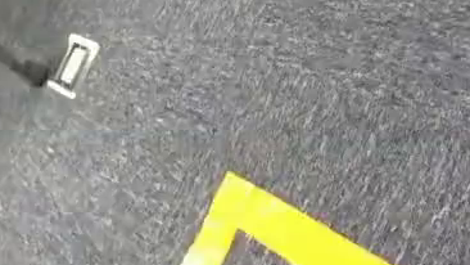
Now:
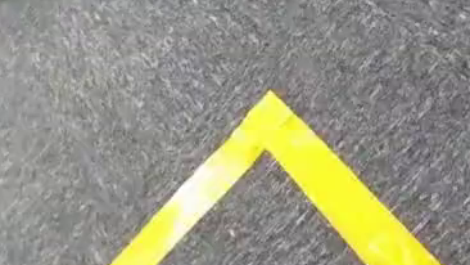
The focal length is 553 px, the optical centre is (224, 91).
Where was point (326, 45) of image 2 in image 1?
[268, 115]
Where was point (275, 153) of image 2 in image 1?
[248, 230]
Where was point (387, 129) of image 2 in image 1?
[343, 174]
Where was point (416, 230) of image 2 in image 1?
[398, 262]
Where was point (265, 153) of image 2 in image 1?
[238, 233]
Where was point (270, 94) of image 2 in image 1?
[229, 175]
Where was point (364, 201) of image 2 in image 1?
[342, 249]
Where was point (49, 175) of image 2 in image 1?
out of view
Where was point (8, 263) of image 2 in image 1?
out of view
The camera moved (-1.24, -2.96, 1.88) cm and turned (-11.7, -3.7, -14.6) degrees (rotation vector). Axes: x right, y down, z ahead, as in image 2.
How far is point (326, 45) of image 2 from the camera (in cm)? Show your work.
Match in image 1: (268, 115)
Lens distortion: small
Without the rotation = (268, 115) rotated by (11.7, 3.7, 14.6) degrees = (311, 17)
Disparity in y = 17 − 45 = -28 px
Pixels from centre = 17 − 91 = -74 px
Depth = (focal length × move down − pixels from centre × move ahead) / disparity = (553 × (-2.96) − (-74) × 1.88) / (-28) = (-1636.88 − (-139.12)) / (-28) = -1497.76 / (-28) = 53.5 cm
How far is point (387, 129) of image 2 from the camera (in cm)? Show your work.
Match in image 1: (343, 174)
Lens distortion: small
Without the rotation = (343, 174) rotated by (11.7, 3.7, 14.6) degrees = (368, 94)
Disparity in y = 94 − 129 = -35 px
Pixels from centre = 94 − 91 = 3 px
Depth = (focal length × move down − pixels from centre × move ahead) / disparity = (553 × (-2.96) − 3 × 1.88) / (-35) = (-1636.88 − 5.64) / (-35) = -1642.52 / (-35) = 46.9 cm
